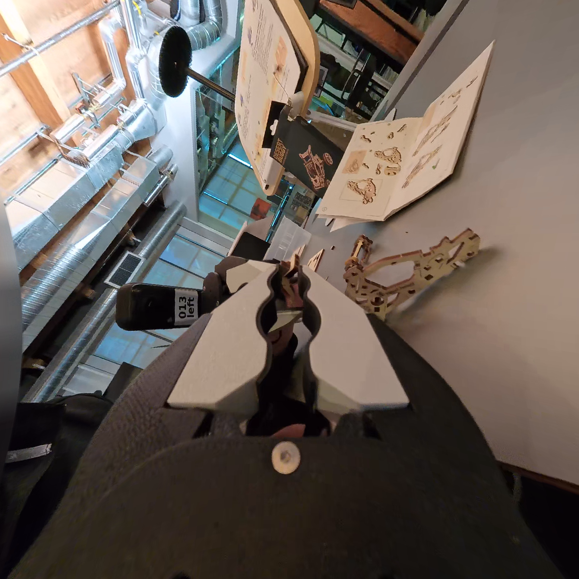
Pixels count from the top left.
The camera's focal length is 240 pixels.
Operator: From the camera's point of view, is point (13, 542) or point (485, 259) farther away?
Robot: Probably point (13, 542).
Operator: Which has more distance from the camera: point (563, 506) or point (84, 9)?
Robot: Point (84, 9) is deeper.
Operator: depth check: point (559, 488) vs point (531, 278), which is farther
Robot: Point (531, 278).
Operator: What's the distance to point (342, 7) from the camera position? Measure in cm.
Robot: 199.3 cm from the camera.
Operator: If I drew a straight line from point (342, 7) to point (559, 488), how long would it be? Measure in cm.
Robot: Approximately 307.4 cm.
